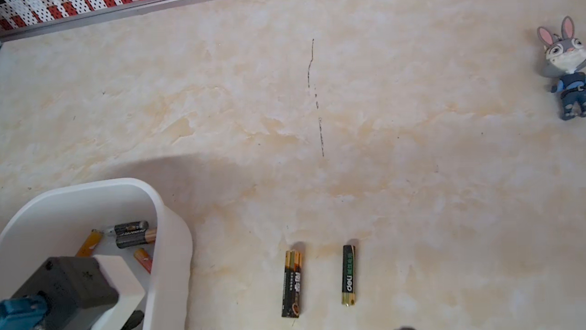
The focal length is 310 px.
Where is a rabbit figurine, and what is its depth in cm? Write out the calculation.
Pixel: (569, 56)
Opposite edges: (563, 19), (573, 117)
Size in pixels = sqrt((573 - 563)**2 + (117 - 19)**2) = 99 px
Real size ~ 8.2 cm
Distance = focal length * real size / size in pixels = 310 * 8.2 / 99 = 25.7 cm
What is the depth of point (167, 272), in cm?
24.0
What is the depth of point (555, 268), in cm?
22.5
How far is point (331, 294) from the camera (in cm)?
25.4
